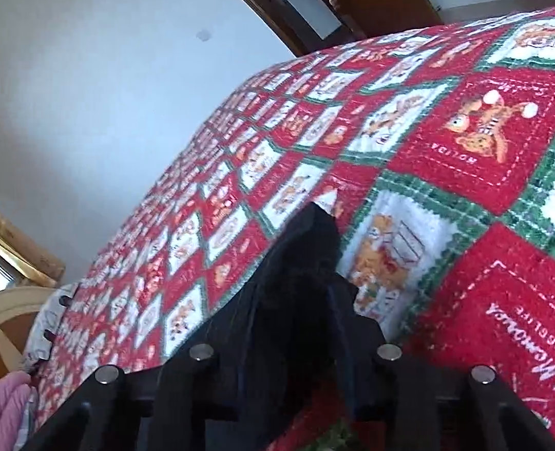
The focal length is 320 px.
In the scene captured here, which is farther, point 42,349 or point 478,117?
point 42,349

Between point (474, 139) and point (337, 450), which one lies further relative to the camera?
point (474, 139)

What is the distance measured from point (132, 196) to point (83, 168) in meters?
0.483

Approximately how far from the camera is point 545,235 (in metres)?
0.081

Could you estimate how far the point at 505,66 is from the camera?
0.139 metres

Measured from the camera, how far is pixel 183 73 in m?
2.150

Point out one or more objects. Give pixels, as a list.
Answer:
- pants [303, 262]

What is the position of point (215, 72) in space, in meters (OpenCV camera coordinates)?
(-0.491, -1.181, 2.220)

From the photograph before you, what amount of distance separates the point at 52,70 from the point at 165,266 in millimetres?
2370

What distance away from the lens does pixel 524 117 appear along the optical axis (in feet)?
0.362

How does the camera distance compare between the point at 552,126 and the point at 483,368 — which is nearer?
the point at 483,368

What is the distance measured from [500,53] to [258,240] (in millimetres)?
274

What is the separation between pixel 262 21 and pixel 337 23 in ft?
6.975

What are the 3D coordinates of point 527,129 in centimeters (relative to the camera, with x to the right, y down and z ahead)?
(11.5, -4.3, 10.6)

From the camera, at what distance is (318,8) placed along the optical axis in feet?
11.564

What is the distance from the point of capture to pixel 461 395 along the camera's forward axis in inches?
2.38

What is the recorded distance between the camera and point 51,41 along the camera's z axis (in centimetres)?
168.4

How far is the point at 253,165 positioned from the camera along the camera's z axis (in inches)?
21.60
